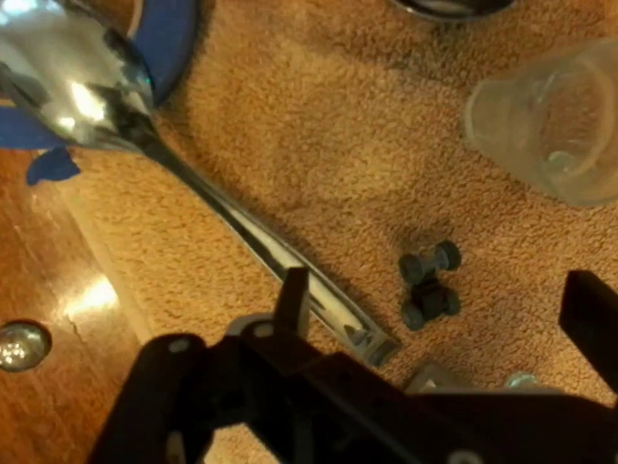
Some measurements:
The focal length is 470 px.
Prompt: What depth would a depth sensor at the camera report for the spot at pixel (261, 131)?
Response: 187 mm

Prompt: What depth would a depth sensor at the camera report for the small dark wheeled toy seen at (430, 301)?
Response: 204 mm

Prompt: What depth would a depth sensor at the camera report for the metal spoon seen at (244, 228)?
Response: 189 mm

Prompt: What depth would a depth sensor at the camera report for the spot at pixel (264, 84)?
Response: 182 mm

